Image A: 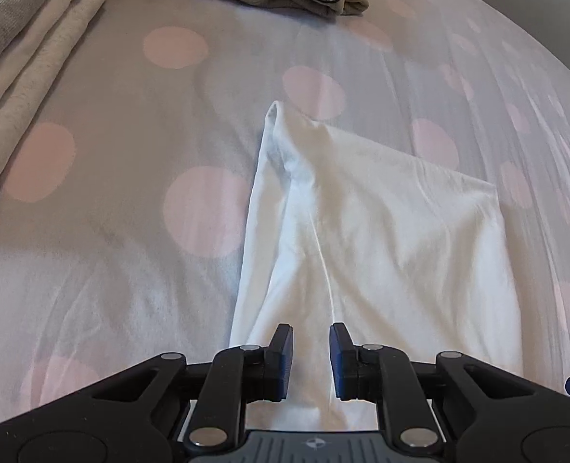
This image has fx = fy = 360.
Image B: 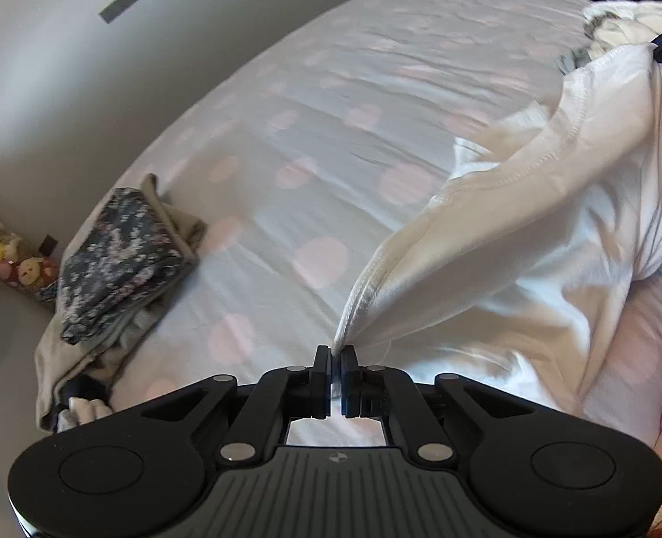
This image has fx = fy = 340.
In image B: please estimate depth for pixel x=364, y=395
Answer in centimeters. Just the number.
10.3
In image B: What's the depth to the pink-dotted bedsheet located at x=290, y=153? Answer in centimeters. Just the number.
54.3
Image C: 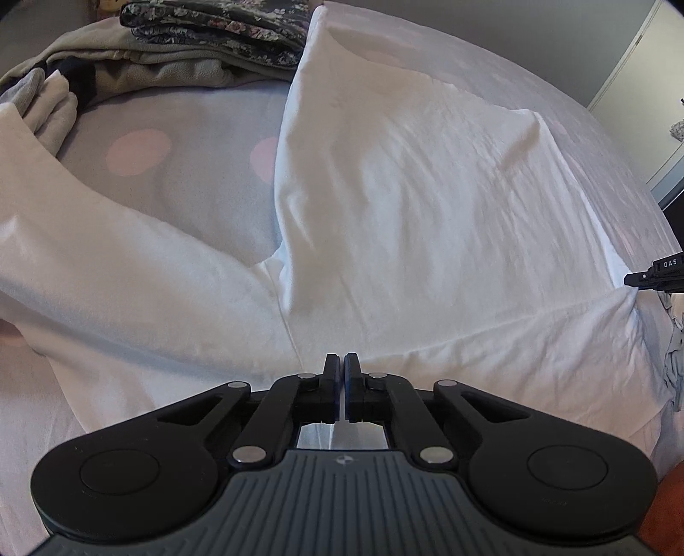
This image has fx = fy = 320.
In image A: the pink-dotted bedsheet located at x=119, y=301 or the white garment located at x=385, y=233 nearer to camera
pink-dotted bedsheet
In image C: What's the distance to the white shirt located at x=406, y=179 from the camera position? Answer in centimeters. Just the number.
29.2
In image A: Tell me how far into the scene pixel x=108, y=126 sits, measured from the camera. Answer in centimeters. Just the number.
26.2
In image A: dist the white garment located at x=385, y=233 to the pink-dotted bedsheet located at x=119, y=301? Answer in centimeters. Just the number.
20.6
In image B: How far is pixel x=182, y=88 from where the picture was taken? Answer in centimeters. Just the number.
144.1
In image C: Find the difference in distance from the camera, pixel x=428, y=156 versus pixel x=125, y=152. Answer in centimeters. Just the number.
9.2
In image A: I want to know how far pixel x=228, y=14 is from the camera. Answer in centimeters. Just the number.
36.3
